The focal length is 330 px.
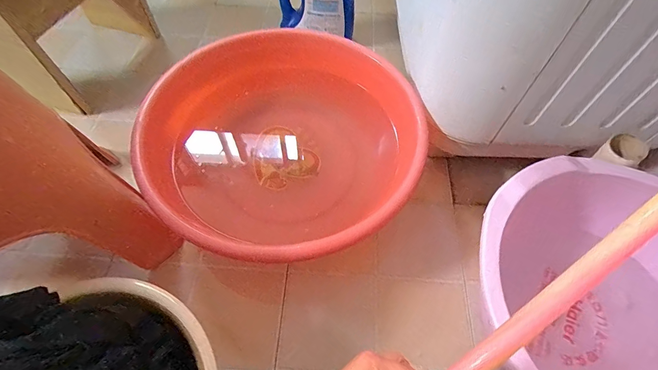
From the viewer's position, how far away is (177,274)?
1.849 ft

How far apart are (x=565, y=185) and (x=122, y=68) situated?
3.314 feet

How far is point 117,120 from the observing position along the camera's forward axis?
72.9 cm

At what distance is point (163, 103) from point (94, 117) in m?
0.245

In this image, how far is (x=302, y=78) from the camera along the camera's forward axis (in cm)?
70.2

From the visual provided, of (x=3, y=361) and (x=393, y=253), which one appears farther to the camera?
(x=393, y=253)

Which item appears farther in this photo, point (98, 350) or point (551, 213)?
point (551, 213)

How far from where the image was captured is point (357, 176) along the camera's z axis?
2.028 ft

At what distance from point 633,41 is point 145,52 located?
1.003 metres

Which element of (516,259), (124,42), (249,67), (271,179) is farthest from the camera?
(124,42)

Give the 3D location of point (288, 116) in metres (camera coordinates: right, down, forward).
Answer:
(-0.086, -0.147, 0.715)

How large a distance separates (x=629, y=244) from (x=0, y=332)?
53.2 centimetres

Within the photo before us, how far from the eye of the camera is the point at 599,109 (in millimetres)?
499

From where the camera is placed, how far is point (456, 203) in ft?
2.113

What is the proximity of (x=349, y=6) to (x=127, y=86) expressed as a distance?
625 mm

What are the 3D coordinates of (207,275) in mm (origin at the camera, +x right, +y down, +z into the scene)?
(-207, 155, 570)

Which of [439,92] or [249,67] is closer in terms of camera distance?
[439,92]

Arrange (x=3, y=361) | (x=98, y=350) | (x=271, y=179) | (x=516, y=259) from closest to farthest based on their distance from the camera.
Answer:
(x=3, y=361) → (x=98, y=350) → (x=516, y=259) → (x=271, y=179)

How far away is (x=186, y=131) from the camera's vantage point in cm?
64.1

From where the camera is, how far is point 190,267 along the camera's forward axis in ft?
1.851

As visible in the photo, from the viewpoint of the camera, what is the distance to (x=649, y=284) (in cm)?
52.4

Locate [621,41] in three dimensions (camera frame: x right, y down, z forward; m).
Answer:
(0.346, -0.170, 0.394)

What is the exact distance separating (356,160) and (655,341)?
1.750ft
